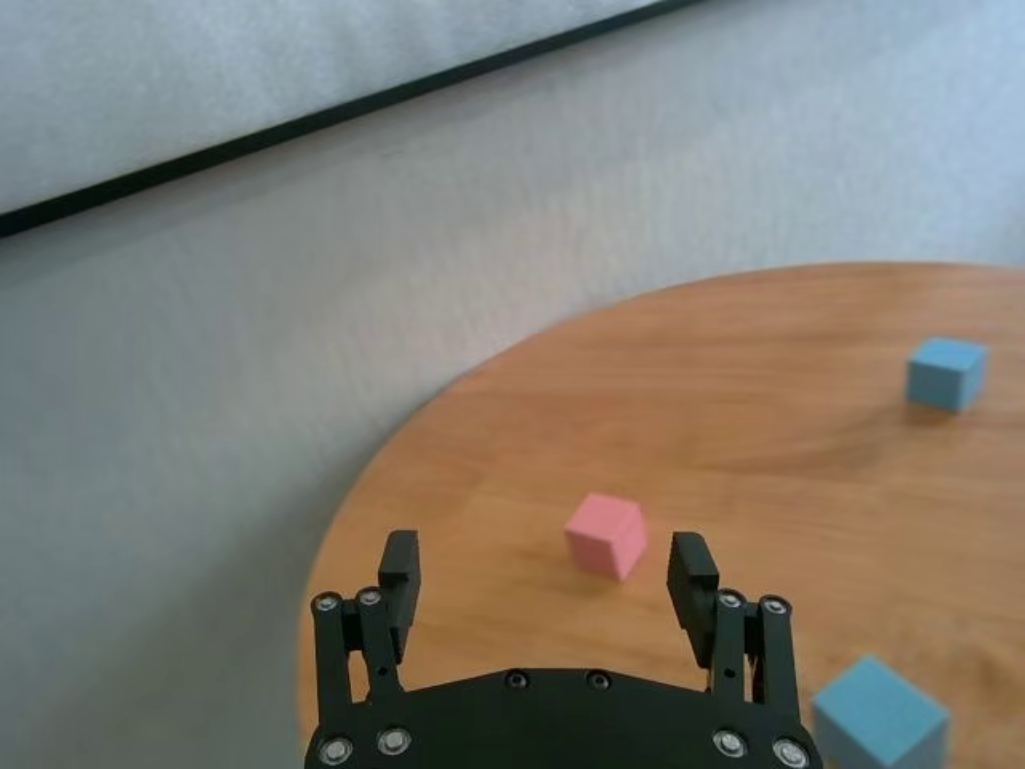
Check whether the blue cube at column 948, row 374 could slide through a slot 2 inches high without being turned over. Yes
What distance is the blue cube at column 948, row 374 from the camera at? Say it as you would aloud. Fourteen inches
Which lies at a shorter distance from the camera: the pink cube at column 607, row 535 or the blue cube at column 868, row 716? The blue cube
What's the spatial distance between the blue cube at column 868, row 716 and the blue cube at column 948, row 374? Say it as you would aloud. Nine inches
